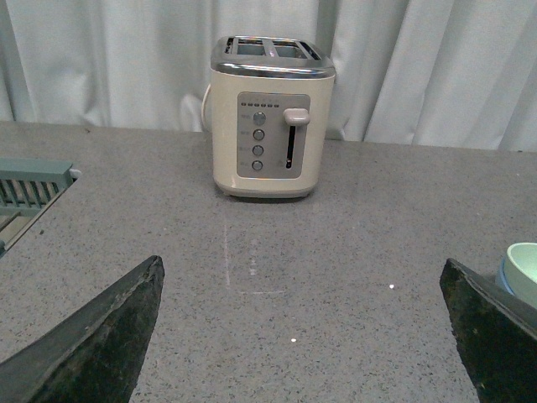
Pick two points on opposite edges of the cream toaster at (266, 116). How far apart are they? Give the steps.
Actual size ≈ 14.5 cm
Endpoints: (211, 115), (326, 118)
Size in the image = √((326 − 211)² + (118 − 115)²) = 115 px
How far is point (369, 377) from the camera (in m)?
0.274
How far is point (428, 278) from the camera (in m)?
0.378
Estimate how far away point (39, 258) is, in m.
0.368
